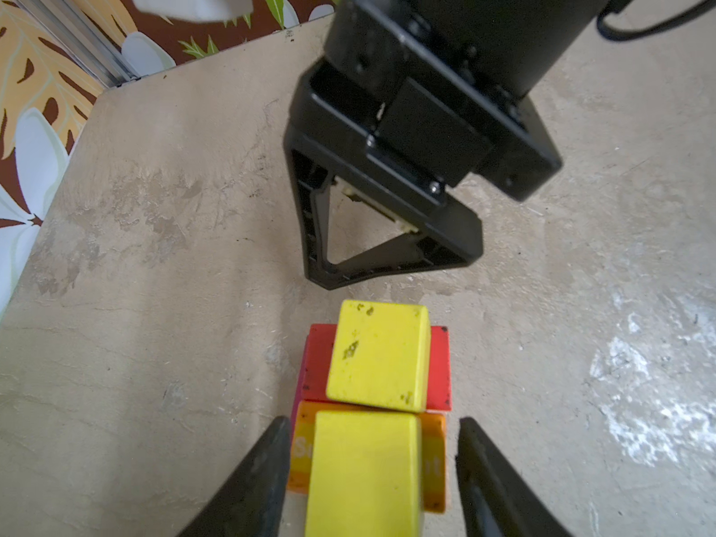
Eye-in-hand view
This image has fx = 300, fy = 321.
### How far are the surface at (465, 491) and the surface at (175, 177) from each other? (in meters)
0.302 meters

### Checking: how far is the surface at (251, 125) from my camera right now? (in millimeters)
276 millimeters

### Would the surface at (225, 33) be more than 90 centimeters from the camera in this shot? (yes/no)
no

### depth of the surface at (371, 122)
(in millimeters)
77 millimeters

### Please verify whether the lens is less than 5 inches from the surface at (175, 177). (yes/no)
no

